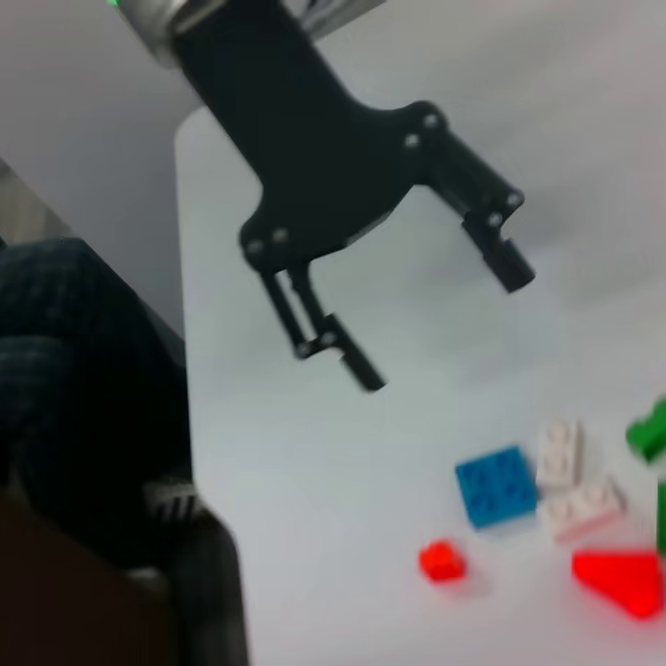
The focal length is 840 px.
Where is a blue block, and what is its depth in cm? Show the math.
Pixel: (496, 486)
Endpoints: (462, 499), (533, 476)
Size in the image = √((533 - 462)² + (499 - 476)²) = 75 px
Physical size ≈ 3.3 cm
Distance = focal length × physical size / size in the image = 840 × 3.3 / 75 = 37.0 cm
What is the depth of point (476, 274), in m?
0.466
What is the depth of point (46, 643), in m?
0.964
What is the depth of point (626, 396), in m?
0.381
